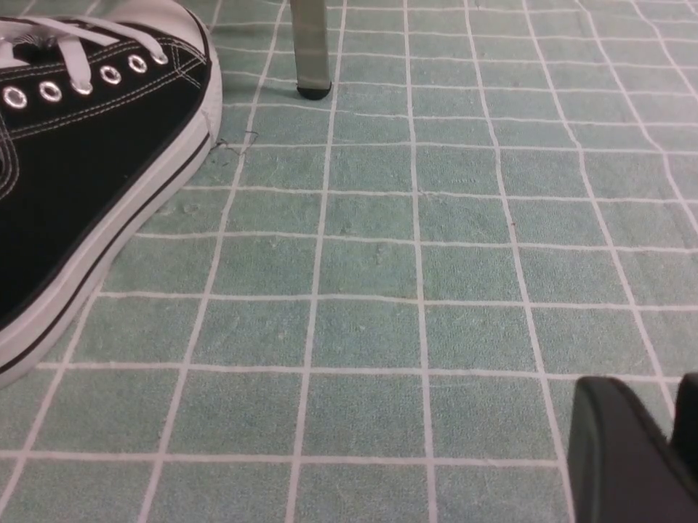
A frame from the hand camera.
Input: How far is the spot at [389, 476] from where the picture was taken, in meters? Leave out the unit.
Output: 0.245
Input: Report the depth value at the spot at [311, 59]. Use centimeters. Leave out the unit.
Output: 43.1
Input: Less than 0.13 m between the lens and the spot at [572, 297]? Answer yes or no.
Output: No.
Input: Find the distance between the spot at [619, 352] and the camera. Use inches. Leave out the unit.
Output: 11.3
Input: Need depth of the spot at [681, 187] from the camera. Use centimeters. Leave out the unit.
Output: 37.7
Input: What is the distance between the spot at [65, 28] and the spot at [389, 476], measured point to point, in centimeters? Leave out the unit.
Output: 27.0
